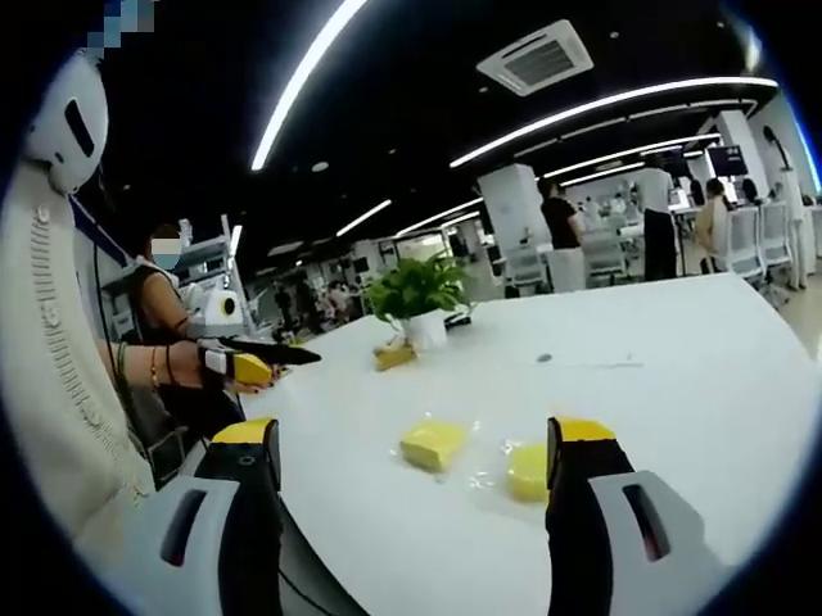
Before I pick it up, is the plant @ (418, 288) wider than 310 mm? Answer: No.
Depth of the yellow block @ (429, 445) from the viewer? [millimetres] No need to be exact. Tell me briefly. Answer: The camera is 367 mm from the yellow block @ (429, 445).
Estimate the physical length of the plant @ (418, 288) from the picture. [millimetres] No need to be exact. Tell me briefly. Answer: 354 mm end to end.
